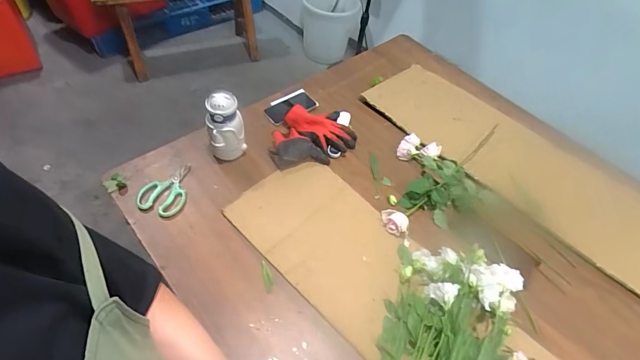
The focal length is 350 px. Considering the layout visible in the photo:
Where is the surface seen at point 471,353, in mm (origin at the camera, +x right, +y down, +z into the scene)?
(281, 322, 655)

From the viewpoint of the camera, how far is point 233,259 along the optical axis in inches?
29.77

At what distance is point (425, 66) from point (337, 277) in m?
0.81

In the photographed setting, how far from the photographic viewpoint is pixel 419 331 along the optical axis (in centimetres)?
67.7

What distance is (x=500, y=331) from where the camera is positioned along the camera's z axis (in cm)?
67.0

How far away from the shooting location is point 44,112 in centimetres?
165.1

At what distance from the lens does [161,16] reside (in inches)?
82.96

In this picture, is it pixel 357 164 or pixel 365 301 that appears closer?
pixel 365 301

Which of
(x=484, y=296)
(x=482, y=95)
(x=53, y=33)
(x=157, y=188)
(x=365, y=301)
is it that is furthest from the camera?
(x=53, y=33)

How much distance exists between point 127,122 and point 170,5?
0.80 m

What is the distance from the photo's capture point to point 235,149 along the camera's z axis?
889 mm

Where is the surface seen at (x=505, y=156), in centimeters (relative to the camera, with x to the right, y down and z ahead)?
(51.6, -6.5, 98.1)

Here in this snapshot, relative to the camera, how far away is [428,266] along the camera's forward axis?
2.468 ft

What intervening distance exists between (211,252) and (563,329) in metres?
0.76

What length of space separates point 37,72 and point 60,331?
2.11 metres

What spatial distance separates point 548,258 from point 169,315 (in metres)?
0.81

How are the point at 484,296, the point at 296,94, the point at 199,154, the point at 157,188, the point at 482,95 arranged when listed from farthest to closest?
the point at 482,95
the point at 296,94
the point at 199,154
the point at 157,188
the point at 484,296

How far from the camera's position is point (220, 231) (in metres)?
0.79

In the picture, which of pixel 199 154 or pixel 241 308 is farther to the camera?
pixel 199 154

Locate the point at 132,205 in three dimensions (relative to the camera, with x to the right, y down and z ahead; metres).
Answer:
(-0.428, 0.058, 0.803)

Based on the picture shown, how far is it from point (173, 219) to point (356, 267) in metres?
0.43

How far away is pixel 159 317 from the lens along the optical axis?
396 mm

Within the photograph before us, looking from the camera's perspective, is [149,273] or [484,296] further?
[484,296]
